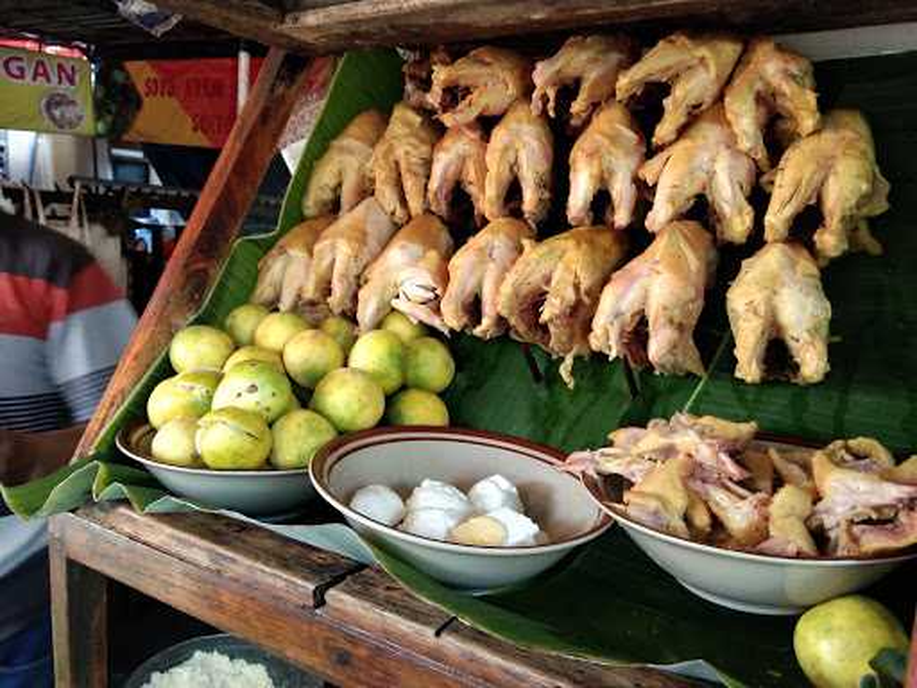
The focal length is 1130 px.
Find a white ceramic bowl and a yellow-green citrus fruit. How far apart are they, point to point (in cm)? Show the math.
White ceramic bowl: pixel (461, 472), depth ≈ 82.0 cm
Yellow-green citrus fruit: pixel (255, 389), depth ≈ 81.6 cm
Offset across the image ≈ 16.0 cm
Depth offset = 82.0 - 81.6 = 0.4 cm
Distance = √(offset across the image² + depth offset²) = √(16.0² + 0.4²) = 16.0 cm
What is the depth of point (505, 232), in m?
0.837
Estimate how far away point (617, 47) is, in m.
0.815
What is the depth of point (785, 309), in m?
0.717
